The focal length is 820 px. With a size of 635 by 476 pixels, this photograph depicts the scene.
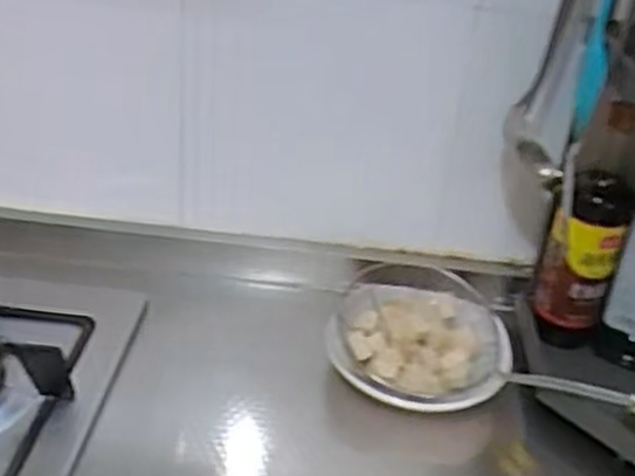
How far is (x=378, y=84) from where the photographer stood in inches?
44.35

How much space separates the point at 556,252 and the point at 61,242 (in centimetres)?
57.6

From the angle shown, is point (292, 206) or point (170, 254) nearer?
point (170, 254)

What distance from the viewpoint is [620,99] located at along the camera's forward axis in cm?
80.5

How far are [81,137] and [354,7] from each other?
0.398 meters

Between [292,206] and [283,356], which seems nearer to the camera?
[283,356]

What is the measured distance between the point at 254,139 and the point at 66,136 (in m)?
0.259

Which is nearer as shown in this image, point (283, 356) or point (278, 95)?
point (283, 356)

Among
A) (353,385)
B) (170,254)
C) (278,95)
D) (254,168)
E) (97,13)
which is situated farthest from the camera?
(254,168)

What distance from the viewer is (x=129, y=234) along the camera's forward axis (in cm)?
97.4

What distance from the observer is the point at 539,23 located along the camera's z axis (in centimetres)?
106.1

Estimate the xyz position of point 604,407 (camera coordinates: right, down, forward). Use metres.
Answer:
(0.285, 0.169, 0.798)

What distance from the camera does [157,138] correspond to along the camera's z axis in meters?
1.115

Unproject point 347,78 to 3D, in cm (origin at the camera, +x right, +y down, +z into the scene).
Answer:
(4.1, -21.6, 110.6)

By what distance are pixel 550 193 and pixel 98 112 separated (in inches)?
22.58

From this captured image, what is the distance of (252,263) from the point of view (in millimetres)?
989

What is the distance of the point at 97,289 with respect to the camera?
938 mm

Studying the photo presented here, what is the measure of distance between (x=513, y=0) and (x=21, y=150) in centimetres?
66.4

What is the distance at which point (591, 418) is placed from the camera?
79.5cm

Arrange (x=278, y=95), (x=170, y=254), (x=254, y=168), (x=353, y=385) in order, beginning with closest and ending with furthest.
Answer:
(x=353, y=385) → (x=170, y=254) → (x=278, y=95) → (x=254, y=168)

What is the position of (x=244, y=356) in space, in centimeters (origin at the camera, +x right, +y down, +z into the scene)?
(-7.7, 12.6, 87.7)

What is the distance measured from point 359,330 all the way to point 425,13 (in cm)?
41.1

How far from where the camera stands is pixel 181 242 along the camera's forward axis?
989 millimetres
